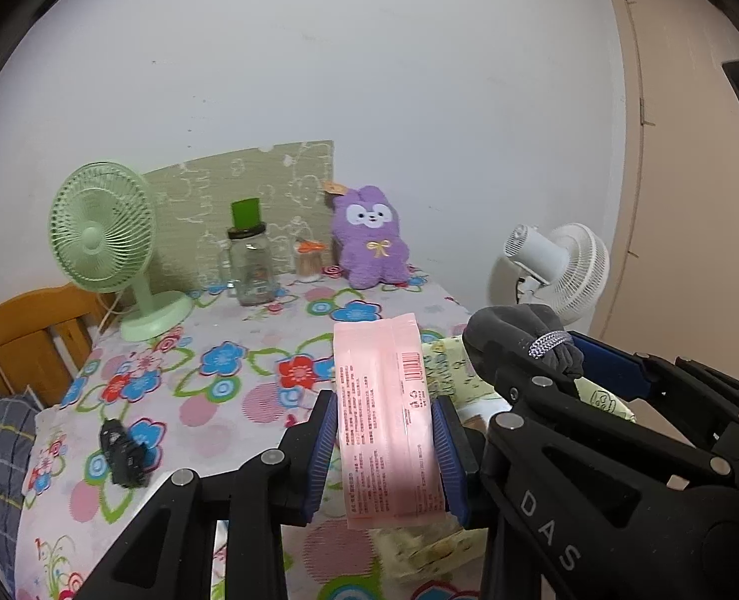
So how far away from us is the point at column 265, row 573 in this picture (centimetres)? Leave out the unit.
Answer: 3.7
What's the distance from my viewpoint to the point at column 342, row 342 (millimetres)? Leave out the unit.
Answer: 133
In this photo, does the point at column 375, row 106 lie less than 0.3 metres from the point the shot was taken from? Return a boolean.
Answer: false
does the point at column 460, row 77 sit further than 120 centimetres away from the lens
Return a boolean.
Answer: false
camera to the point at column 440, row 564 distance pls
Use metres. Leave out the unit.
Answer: 0.098
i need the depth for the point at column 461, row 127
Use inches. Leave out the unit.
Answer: 25.1
